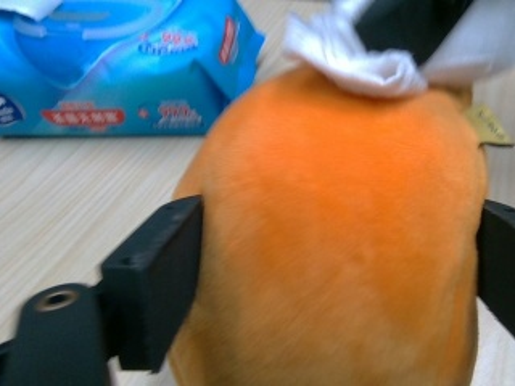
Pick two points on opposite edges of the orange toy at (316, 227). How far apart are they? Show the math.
True size ≈ 6.4 cm
Opposite edges: (204, 224), (476, 233)
Apparent size = √((476 − 204)² + (233 − 224)²) = 272 px
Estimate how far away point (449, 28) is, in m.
0.090
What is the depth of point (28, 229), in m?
0.216
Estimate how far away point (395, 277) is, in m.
0.071
